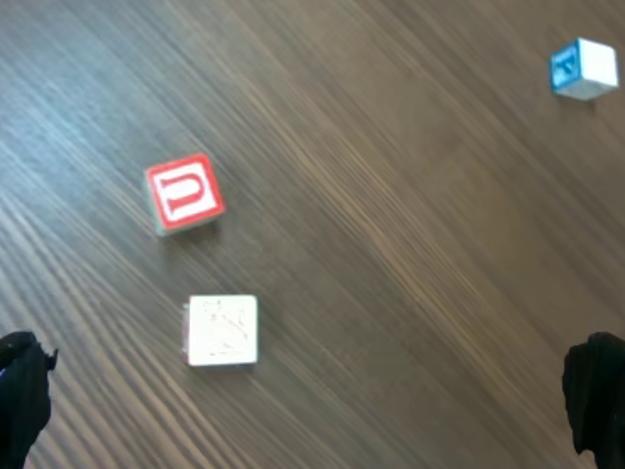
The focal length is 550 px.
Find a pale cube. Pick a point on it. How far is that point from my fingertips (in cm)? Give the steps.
Where the fingertips would meet: at (313, 362), depth ≈ 9.5 cm
Pale cube: at (585, 63), depth ≈ 36.7 cm
Forward = object depth - fingertip depth = 36.7 - 9.5 = 27.2 cm
Right of the fingertips ≈ 18.0 cm
Down from the fingertips ≈ -10.4 cm
Total distance = sqrt(forward^2 + right^2 + down^2) = sqrt(27.2^2 + 18.0^2 + (-10.4)^2) = 34.2 cm
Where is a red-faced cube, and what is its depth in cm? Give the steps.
Pixel: (183, 185)
Edges: (152, 202), (217, 185)
Size in the image = sqrt((217 - 152)^2 + (202 - 185)^2) = 67 px
Actual size ≈ 3.1 cm
Distance = focal length * actual size / size in the image = 550 * 3.1 / 67 = 25.4 cm
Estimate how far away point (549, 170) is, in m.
0.37
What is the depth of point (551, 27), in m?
0.41
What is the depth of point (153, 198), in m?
0.25
